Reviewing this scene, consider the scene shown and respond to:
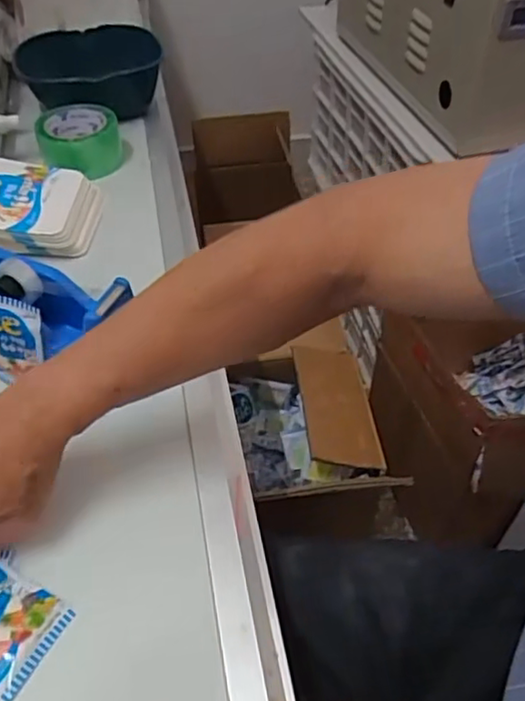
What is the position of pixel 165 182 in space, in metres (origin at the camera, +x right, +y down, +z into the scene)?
(-0.133, -0.232, 0.843)

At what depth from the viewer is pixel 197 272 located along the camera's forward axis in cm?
37.2

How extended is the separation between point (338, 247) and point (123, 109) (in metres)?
0.717

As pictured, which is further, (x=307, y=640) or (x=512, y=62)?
(x=512, y=62)

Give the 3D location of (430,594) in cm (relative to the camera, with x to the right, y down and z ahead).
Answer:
(13.7, 19.8, 49.2)

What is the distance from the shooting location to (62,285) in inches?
20.92

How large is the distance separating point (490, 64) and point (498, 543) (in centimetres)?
71.1

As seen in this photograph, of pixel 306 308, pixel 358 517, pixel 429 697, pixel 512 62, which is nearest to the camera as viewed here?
pixel 306 308

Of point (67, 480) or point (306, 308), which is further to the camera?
point (67, 480)

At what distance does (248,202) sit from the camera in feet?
4.764

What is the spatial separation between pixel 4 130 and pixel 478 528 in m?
0.944

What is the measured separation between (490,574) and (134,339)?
1.130 ft

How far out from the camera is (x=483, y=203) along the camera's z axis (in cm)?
29.8

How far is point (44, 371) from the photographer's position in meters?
0.403

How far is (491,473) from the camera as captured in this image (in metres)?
0.851

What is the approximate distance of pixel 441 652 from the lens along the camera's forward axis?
0.450 meters

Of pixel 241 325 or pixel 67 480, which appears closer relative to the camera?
pixel 241 325

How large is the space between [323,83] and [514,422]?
0.934 metres

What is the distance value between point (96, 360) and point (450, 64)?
753mm

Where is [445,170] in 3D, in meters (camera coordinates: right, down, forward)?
(0.100, -0.098, 0.332)

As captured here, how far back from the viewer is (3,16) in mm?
1022

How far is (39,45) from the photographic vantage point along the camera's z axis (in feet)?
3.149

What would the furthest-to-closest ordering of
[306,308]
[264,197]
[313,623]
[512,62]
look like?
[264,197]
[512,62]
[313,623]
[306,308]
